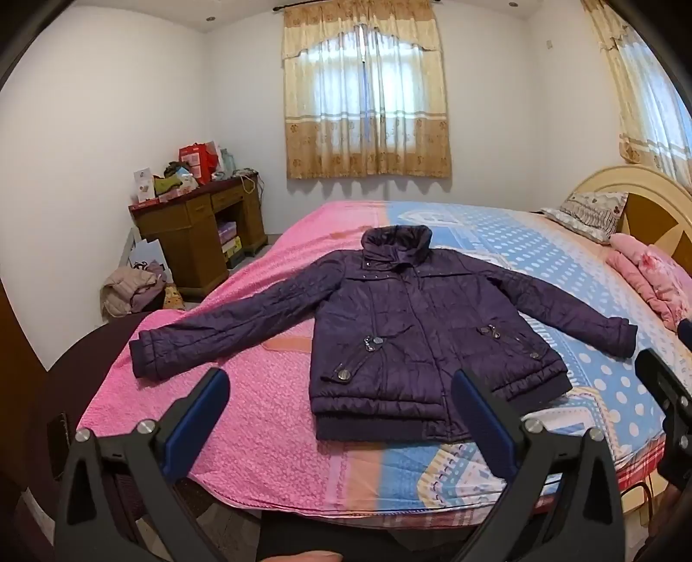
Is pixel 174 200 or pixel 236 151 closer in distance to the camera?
pixel 174 200

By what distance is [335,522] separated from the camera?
0.750 ft

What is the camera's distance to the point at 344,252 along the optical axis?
671mm

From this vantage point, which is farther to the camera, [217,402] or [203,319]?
[203,319]

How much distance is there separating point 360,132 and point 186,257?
159.2 centimetres

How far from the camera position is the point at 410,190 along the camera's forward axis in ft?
6.60

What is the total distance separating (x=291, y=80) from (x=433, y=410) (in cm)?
238.2

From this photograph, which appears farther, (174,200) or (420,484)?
(174,200)

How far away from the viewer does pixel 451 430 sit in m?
0.27

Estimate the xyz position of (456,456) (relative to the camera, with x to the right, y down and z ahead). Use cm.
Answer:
(14.1, 18.8, 25.0)

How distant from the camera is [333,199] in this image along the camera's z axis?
219.4 cm

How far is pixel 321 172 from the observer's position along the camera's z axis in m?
2.04

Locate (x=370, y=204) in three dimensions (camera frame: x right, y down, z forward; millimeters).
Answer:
(178, -489, 1350)

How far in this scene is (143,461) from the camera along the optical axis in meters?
0.05

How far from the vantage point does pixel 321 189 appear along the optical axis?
2.16 meters

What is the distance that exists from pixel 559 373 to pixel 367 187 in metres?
2.08

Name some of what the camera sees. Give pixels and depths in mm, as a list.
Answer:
- purple jacket (414,328): 417 mm
- pink blanket (259,418): 320 mm

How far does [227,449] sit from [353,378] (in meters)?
0.19
